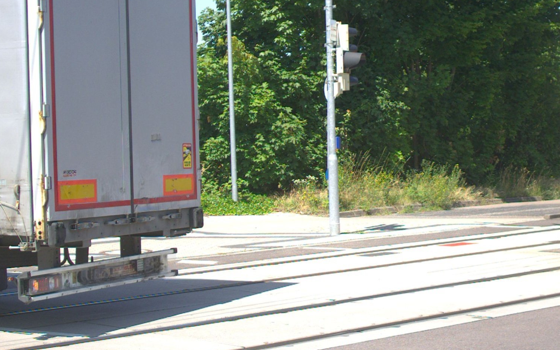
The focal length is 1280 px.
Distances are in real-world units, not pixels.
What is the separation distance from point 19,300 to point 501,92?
75.6 feet

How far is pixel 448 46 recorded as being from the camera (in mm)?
31142

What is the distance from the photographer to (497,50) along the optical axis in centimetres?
3214

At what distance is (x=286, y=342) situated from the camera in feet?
34.8

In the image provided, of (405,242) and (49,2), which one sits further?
(405,242)

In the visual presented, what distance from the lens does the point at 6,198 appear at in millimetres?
10852

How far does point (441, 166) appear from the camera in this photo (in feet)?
97.8

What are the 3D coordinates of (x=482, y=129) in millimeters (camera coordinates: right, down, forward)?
(5142, -1150, 32545)

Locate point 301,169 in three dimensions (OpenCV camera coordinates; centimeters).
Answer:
(48, -11, 2836)

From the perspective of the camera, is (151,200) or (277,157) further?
(277,157)

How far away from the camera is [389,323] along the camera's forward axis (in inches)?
454

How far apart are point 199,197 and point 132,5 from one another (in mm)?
1939

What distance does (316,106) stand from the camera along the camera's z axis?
28.9 metres

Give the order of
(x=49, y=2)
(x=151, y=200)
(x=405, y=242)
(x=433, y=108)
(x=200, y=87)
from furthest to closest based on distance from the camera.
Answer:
(x=433, y=108) > (x=405, y=242) > (x=200, y=87) > (x=151, y=200) > (x=49, y=2)

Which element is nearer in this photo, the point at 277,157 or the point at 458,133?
the point at 277,157

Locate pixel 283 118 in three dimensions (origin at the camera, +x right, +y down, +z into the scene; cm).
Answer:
(7, -123, 2829)

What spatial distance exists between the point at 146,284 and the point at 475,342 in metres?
3.21

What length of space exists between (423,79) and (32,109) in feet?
67.8

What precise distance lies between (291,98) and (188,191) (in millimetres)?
17090

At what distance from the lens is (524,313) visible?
39.4ft

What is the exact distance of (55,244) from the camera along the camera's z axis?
11.4 meters

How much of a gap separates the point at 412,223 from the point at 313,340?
12509mm

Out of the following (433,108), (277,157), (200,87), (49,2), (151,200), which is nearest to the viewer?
(49,2)
